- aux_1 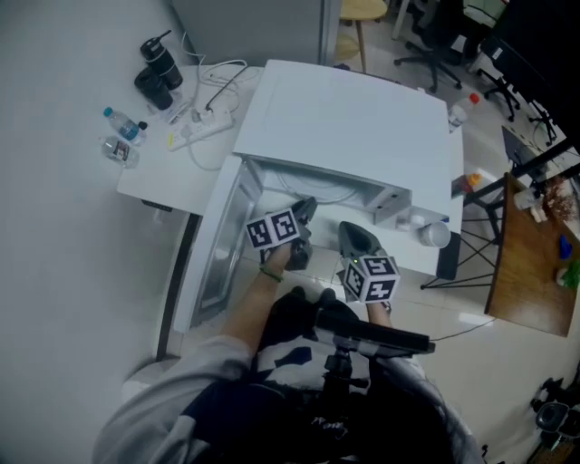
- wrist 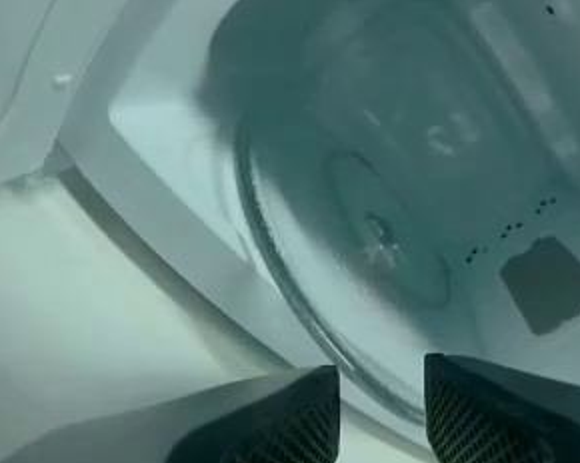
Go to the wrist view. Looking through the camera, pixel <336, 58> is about 29 centimetres away.
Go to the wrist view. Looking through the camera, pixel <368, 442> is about 16 centimetres away.
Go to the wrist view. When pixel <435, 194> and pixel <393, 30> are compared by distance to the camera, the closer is pixel <393, 30>.
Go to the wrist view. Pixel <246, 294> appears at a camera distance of 12 centimetres.
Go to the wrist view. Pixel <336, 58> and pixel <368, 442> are 34 centimetres apart.
